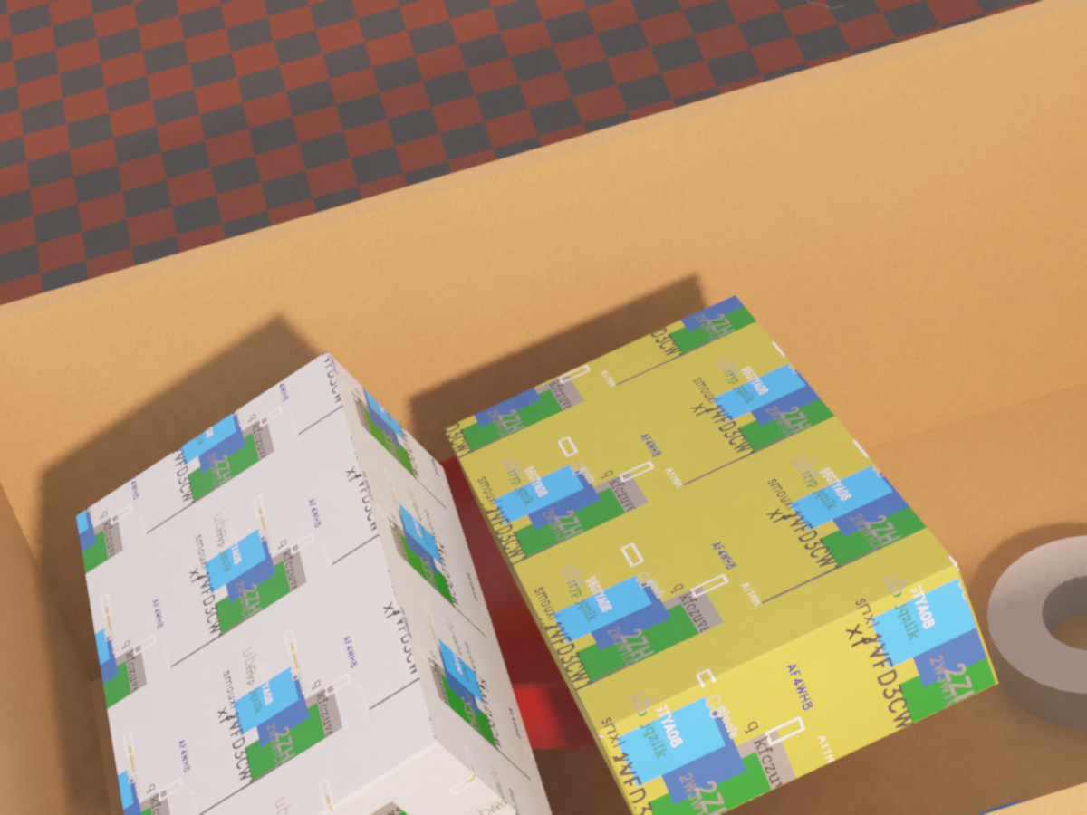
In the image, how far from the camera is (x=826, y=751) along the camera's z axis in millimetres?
691

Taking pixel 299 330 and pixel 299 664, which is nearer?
pixel 299 664

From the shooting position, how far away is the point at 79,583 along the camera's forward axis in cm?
92.5

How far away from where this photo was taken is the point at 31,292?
112.1 centimetres

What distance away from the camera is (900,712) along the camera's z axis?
0.691 m

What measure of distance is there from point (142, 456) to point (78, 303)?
69 mm

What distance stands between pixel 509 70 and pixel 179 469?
433mm

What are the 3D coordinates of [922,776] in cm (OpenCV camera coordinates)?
(12.1, 11.8, 86.7)

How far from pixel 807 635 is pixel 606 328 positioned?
0.815ft

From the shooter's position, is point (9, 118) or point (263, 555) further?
point (9, 118)

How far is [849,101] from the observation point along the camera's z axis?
86.7 cm

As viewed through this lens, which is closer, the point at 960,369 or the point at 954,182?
the point at 954,182

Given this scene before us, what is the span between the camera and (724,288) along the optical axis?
0.906 meters

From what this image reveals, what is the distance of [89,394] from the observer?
87.1 centimetres

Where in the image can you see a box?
(717, 565)

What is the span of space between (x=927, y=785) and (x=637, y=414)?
16.5cm

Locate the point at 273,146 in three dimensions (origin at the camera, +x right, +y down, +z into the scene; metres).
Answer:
(-0.116, -0.112, 1.164)

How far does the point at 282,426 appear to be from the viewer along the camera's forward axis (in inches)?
30.27
